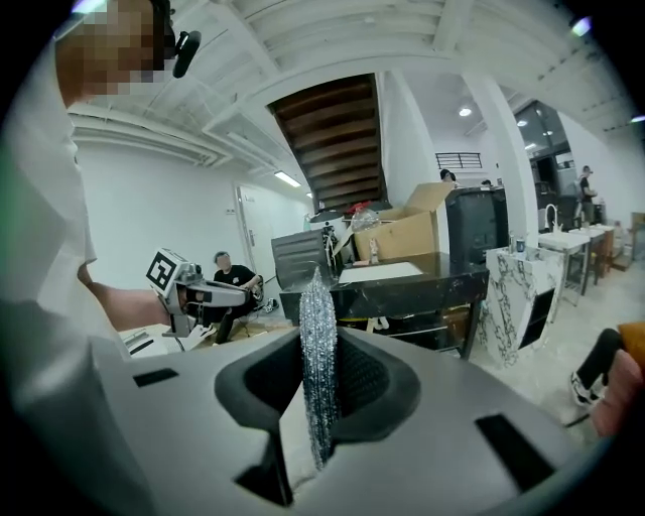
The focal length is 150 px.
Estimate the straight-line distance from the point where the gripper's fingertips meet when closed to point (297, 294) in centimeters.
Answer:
63.8

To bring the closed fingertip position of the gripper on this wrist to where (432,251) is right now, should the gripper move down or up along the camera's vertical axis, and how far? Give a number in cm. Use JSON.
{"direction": "up", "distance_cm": 7.1}

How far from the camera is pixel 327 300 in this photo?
9.5 centimetres

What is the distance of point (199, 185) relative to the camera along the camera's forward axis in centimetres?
178.0

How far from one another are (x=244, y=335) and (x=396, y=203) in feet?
9.252

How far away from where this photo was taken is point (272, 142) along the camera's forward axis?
2.253 meters

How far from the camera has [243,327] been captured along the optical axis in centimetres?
162.4

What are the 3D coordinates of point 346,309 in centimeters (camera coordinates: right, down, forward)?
(10.5, 26.0, 67.7)

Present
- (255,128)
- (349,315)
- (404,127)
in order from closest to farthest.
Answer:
1. (349,315)
2. (404,127)
3. (255,128)

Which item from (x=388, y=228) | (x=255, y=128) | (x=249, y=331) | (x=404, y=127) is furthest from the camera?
(x=255, y=128)

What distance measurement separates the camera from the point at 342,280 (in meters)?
0.788

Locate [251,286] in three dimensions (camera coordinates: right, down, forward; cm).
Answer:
(-93.8, 42.7, 184.5)

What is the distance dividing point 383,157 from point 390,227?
186.3 cm

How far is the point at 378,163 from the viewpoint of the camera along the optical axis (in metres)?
2.161

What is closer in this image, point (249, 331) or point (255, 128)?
point (249, 331)

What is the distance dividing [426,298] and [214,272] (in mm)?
2479

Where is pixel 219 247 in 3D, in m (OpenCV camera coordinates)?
(-1.630, -0.101, 2.103)

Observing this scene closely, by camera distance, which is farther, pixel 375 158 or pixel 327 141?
pixel 375 158

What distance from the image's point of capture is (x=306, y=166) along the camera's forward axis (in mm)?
2284

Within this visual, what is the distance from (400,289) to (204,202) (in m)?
2.658

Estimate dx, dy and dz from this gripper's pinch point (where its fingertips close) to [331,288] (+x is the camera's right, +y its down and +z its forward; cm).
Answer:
(4.2, 11.2, 59.9)

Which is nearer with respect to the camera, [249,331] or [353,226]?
[353,226]

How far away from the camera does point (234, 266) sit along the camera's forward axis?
5.903 feet

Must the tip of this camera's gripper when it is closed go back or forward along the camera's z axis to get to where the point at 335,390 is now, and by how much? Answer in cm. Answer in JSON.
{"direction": "back", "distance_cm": 2.4}

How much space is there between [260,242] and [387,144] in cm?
292.5

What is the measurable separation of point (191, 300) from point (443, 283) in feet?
2.728

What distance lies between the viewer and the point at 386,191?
2741 mm
